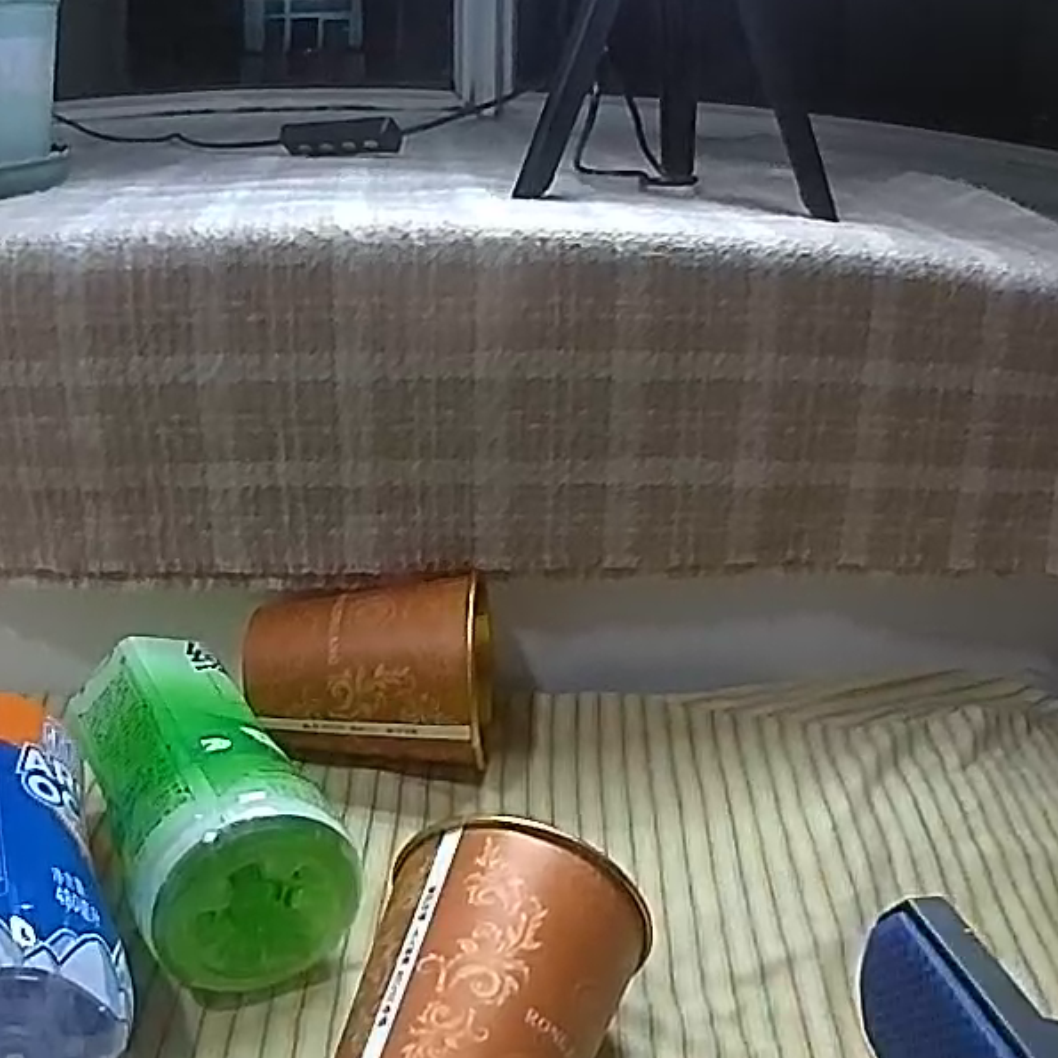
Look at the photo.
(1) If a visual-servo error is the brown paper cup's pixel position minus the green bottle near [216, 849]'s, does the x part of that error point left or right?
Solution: Right
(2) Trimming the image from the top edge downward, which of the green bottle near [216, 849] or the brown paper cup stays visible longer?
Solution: The brown paper cup
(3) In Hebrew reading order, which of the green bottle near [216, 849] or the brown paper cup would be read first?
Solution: The brown paper cup
